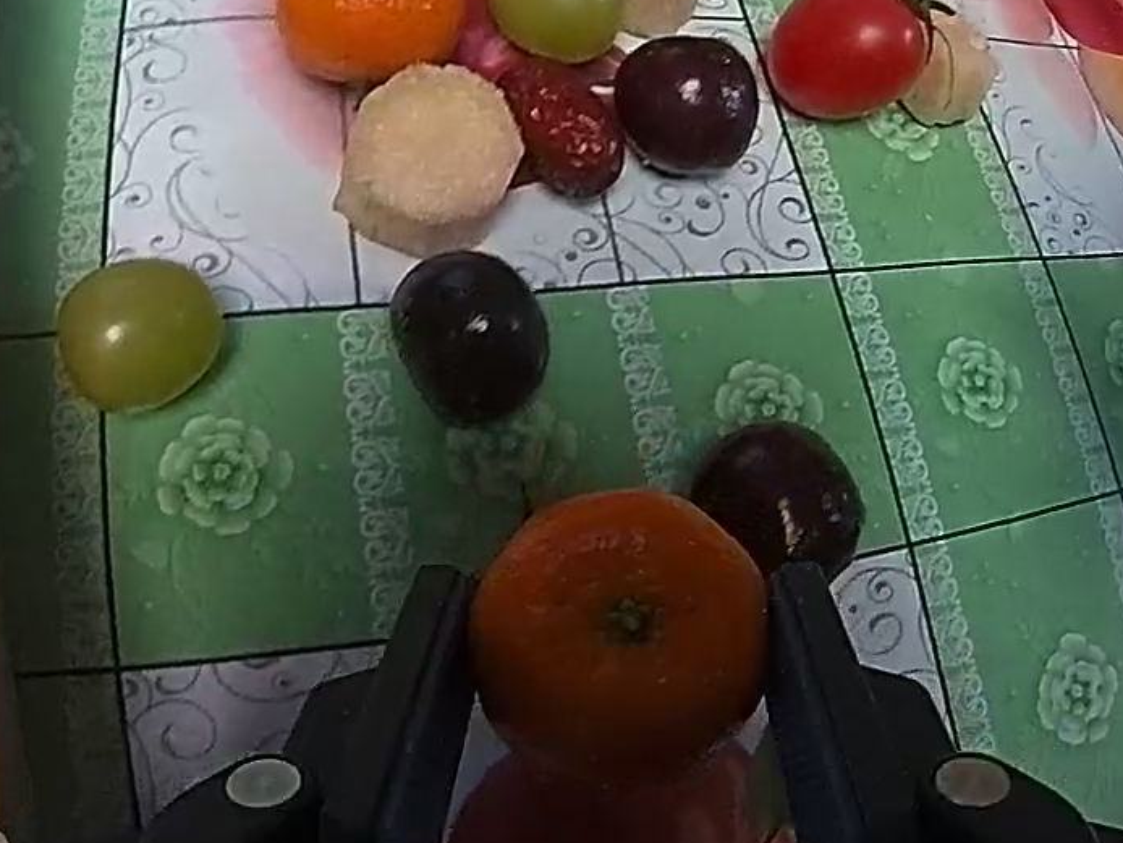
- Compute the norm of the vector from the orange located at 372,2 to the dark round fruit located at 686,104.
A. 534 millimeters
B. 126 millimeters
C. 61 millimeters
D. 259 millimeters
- C
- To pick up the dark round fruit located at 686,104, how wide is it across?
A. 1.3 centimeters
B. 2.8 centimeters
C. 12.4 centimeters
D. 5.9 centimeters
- B
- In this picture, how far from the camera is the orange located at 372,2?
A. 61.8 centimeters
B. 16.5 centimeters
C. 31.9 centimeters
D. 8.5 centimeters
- B
